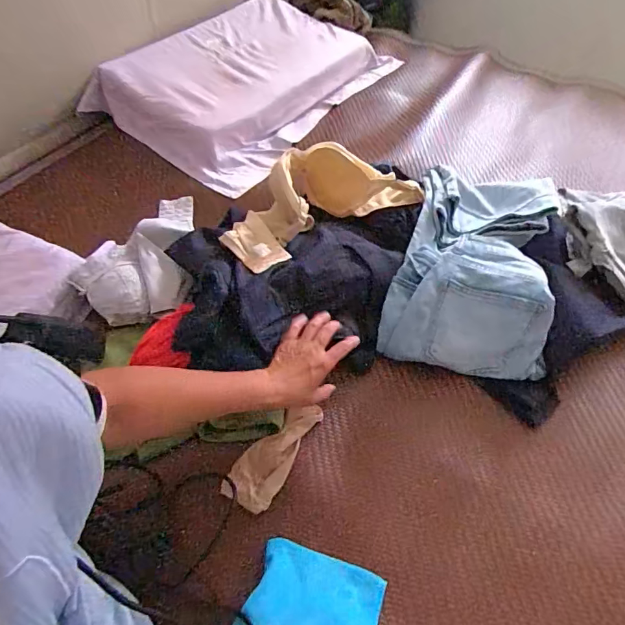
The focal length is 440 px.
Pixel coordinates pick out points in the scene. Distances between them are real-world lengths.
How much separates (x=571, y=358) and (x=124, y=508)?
0.626m

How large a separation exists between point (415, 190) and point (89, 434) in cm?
70.6

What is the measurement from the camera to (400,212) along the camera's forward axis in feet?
2.641

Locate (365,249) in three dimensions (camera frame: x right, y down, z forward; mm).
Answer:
(87, -102, 723)

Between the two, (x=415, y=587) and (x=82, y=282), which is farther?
(x=82, y=282)

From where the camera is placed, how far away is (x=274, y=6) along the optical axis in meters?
1.233

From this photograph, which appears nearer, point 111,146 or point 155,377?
point 155,377

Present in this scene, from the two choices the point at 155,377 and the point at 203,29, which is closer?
the point at 155,377

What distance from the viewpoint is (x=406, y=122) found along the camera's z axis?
3.577ft

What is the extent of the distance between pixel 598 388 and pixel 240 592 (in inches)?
21.52

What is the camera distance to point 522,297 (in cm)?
61.7

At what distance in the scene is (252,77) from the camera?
107.3 cm

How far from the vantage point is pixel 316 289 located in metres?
0.670

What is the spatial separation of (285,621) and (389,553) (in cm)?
14.5

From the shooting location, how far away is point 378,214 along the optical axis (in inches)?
31.14

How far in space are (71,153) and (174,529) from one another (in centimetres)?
83.1

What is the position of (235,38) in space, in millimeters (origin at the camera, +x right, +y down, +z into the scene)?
(-199, -704, 1143)

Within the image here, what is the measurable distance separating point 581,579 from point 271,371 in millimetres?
428

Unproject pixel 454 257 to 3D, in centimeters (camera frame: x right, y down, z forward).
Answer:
(21.4, -8.3, 67.3)

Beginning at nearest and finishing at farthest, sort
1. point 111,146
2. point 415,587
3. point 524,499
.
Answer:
point 415,587 → point 524,499 → point 111,146

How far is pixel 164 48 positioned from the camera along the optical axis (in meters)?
1.097

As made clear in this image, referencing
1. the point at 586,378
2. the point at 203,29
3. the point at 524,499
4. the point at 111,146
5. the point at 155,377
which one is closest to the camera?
the point at 155,377

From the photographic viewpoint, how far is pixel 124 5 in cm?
127.3
